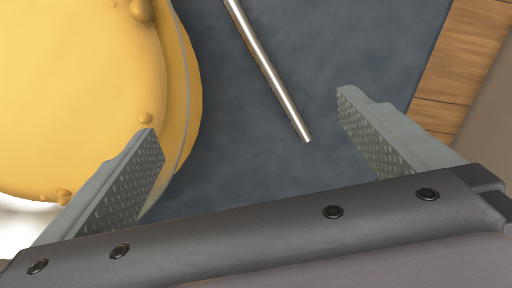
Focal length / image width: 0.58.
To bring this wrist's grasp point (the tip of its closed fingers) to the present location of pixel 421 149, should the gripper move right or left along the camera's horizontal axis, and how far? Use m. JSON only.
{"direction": "right", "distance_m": 0.060}

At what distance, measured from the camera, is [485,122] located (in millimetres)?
1177

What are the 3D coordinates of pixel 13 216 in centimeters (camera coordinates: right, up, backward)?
(-34.1, -10.2, -42.8)

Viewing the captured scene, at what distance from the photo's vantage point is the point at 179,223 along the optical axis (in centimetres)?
7.6

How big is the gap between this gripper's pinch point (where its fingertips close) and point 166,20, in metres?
0.17

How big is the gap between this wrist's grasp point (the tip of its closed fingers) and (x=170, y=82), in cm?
20.8

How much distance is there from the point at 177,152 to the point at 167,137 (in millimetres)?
44

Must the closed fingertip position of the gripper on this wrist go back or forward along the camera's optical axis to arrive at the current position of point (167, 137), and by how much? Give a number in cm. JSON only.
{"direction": "forward", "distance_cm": 18.6}

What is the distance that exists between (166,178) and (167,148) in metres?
0.04

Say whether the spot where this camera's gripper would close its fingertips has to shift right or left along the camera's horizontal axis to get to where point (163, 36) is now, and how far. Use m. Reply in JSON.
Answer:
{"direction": "left", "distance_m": 0.097}

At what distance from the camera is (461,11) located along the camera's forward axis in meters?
1.09

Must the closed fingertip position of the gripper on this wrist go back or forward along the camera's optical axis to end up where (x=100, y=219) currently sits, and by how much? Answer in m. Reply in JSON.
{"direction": "back", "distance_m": 0.069}

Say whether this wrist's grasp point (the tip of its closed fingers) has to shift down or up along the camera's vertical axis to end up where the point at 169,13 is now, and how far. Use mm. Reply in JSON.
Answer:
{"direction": "up", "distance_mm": 106}

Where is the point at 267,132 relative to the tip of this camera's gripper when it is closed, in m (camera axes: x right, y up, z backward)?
(0.023, 0.006, -0.274)

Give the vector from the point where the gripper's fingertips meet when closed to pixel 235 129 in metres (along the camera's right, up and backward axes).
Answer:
(-0.025, 0.011, -0.270)

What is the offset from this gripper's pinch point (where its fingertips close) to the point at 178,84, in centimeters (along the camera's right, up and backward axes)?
(-7.8, 5.3, -14.1)

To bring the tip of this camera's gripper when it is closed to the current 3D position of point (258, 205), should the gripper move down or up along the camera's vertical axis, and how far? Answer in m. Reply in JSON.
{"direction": "down", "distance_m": 0.026}

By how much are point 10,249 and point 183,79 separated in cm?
33.9

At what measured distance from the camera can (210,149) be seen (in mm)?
470

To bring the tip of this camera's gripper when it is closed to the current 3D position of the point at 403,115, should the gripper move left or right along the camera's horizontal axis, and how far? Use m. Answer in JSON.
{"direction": "right", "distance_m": 0.066}
